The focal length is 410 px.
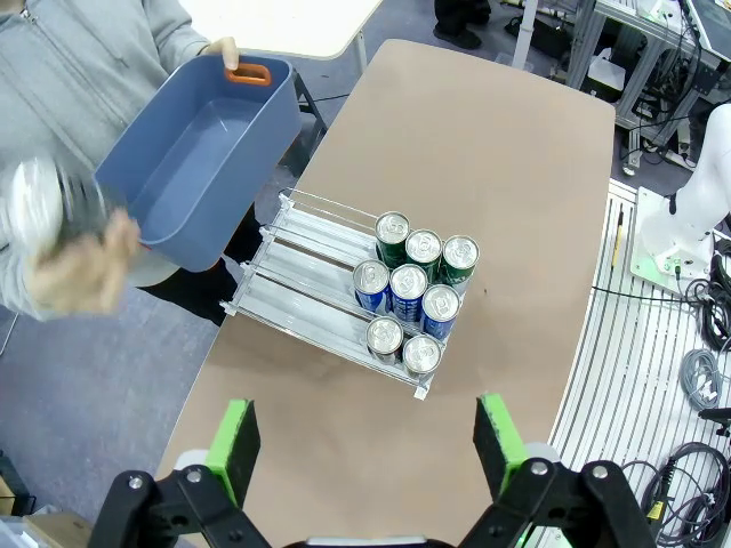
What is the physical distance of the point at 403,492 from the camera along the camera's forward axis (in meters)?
0.589

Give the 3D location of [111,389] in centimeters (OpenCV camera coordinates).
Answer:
(-117.2, 51.6, 157.4)

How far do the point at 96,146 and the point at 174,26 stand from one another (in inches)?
10.01

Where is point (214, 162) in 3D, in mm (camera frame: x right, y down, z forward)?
(-228, -169, 566)

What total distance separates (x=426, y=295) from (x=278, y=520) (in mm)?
442

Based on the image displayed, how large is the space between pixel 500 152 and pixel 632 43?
6.036 feet

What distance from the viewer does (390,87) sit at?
863 mm

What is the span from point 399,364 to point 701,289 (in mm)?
758

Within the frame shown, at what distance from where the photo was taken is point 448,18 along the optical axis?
2.019 m

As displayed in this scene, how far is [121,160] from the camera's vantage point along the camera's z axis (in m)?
0.493

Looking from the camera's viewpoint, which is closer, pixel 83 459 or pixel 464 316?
pixel 464 316

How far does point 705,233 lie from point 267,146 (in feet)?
2.824

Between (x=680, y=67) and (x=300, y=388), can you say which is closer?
(x=300, y=388)

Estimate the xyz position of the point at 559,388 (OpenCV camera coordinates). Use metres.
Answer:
(0.319, 0.187, 0.620)

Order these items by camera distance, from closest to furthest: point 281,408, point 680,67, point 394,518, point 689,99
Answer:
point 394,518 → point 281,408 → point 689,99 → point 680,67

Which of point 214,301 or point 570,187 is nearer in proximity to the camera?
point 570,187

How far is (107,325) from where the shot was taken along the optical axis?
1.686m

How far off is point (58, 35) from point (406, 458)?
0.799 meters

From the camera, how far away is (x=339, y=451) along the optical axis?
0.620 metres

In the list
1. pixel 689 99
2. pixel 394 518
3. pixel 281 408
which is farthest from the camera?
pixel 689 99

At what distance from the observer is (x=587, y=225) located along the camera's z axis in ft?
2.337

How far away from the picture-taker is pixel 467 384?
0.639m

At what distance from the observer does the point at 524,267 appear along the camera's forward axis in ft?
2.282
